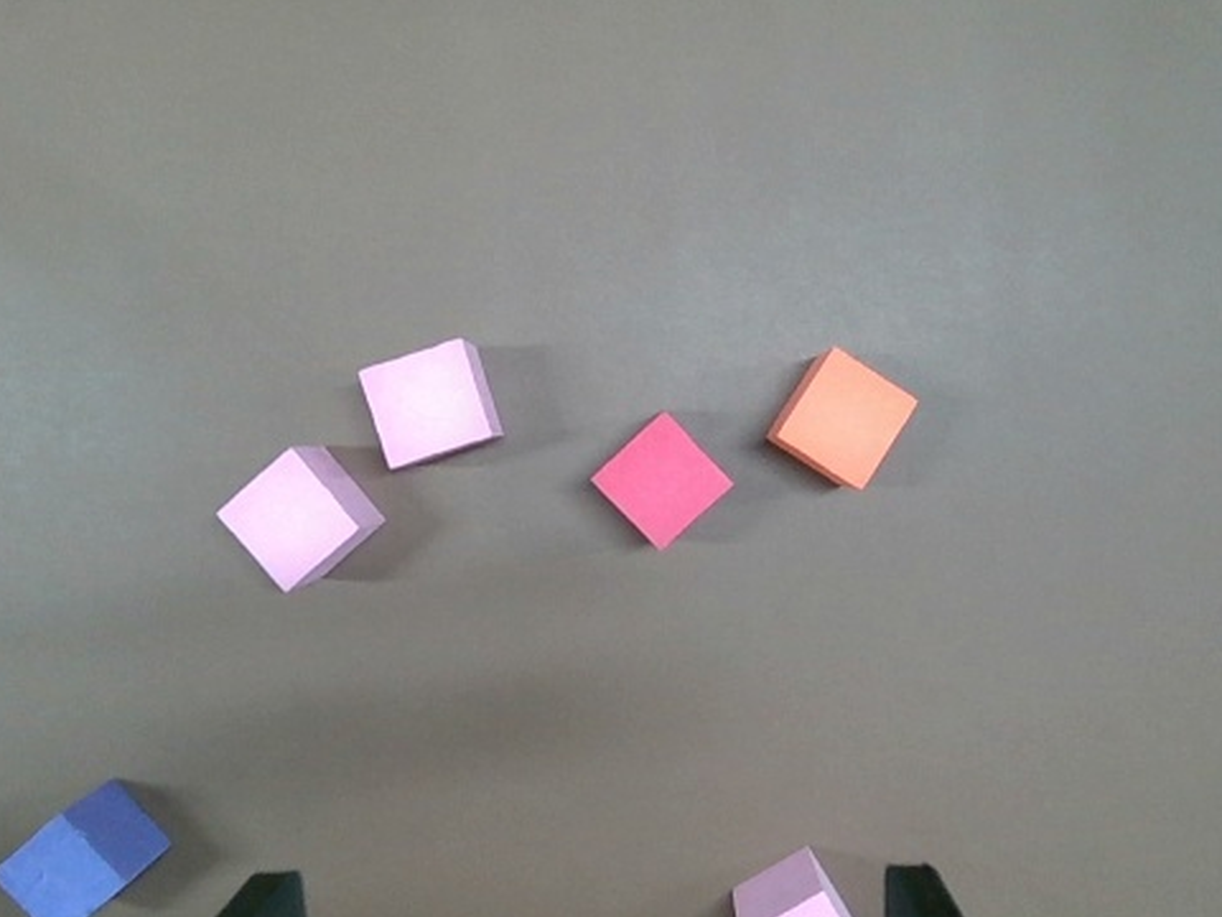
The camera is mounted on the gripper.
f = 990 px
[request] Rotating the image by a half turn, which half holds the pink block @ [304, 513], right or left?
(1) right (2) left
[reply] (1)
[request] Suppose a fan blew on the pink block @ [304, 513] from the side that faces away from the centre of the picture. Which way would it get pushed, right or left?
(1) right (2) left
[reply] (1)
